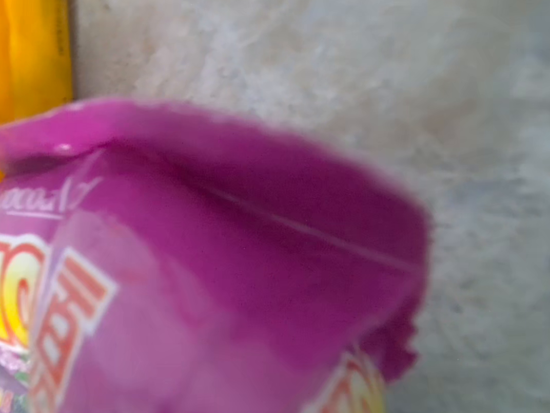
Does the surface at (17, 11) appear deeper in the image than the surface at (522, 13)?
yes
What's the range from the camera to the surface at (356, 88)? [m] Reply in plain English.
The surface at (356, 88) sits 0.087 meters from the camera.
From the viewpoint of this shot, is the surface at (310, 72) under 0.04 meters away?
no
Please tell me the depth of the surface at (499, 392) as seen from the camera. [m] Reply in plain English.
The surface at (499, 392) lies at roughly 0.084 meters from the camera.
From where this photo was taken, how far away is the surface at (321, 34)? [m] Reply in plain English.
The camera is separated from the surface at (321, 34) by 0.088 meters.
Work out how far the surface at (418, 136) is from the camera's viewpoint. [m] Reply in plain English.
The photo places the surface at (418, 136) at a depth of 0.083 meters.
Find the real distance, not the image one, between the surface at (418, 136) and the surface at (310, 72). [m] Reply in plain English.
The surface at (418, 136) and the surface at (310, 72) are 0.027 meters apart.
